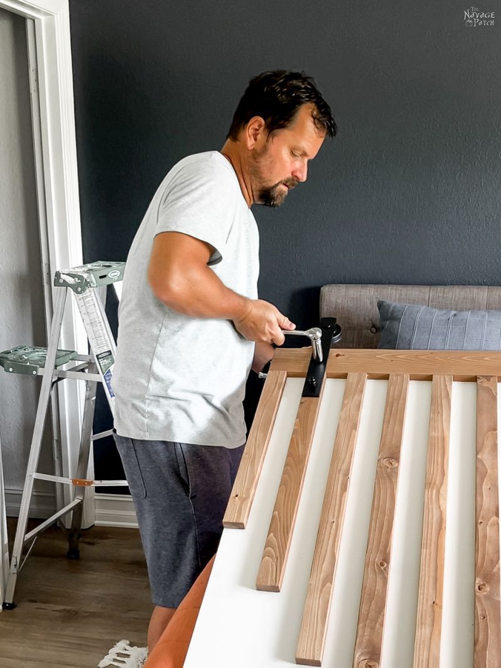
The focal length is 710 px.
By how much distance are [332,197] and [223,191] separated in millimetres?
1257

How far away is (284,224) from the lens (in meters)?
2.75

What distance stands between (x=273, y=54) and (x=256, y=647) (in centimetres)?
221

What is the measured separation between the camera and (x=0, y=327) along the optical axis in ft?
10.2

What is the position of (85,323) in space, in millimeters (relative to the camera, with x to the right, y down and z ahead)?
(-585, -38, 2502)

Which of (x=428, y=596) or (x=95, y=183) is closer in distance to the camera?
(x=428, y=596)

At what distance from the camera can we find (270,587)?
3.52ft

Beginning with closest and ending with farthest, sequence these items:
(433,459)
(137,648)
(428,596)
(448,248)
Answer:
(428,596) → (433,459) → (137,648) → (448,248)

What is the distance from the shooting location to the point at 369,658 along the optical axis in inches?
37.9

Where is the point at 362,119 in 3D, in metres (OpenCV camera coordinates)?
(0.41, -0.80, 2.62)

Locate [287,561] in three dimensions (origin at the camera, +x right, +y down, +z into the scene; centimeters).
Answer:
(6, 36, 112)

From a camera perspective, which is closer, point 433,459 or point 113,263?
point 433,459

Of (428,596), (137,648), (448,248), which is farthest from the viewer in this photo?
(448,248)

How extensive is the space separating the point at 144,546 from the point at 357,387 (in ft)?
2.11

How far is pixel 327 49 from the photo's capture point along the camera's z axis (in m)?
2.60

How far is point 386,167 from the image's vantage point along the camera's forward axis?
8.61 ft

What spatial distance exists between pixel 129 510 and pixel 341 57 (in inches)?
80.4

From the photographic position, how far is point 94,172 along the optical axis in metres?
2.88

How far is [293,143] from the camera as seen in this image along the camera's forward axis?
162 centimetres

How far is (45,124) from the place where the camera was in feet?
9.14

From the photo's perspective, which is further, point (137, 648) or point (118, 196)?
point (118, 196)

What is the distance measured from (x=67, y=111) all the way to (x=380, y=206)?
1.28m

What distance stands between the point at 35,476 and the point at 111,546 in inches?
20.4
